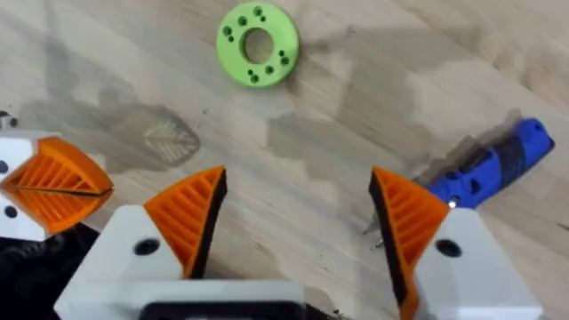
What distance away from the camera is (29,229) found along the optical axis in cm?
25.4

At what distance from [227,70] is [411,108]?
208 mm

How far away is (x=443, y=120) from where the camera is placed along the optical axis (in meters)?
0.363

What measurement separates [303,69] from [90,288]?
1.006 feet

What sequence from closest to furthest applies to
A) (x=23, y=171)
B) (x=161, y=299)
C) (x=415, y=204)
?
(x=161, y=299), (x=415, y=204), (x=23, y=171)

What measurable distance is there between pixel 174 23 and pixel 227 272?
333 mm

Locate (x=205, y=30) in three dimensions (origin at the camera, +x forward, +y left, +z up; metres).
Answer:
(0.364, 0.092, 0.140)

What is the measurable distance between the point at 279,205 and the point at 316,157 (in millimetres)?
82

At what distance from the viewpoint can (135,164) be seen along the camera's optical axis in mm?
428

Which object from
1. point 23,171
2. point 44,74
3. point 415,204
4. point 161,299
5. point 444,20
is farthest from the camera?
point 44,74

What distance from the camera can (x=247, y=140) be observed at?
0.398m

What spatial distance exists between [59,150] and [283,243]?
282 millimetres

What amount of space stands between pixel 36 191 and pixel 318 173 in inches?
10.89

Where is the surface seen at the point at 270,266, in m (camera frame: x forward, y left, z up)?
(0.451, 0.024, -0.154)

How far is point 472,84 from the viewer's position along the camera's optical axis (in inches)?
13.69

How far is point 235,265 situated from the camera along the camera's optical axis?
0.458m

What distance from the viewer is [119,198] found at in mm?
449

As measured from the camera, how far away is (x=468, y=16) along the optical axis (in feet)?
1.075

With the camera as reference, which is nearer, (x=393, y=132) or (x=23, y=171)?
(x=23, y=171)

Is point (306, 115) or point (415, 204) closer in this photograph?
point (415, 204)

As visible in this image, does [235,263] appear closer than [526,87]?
No

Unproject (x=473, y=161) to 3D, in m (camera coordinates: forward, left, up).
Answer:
(0.350, -0.199, -0.006)

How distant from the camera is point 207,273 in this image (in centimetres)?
46.8
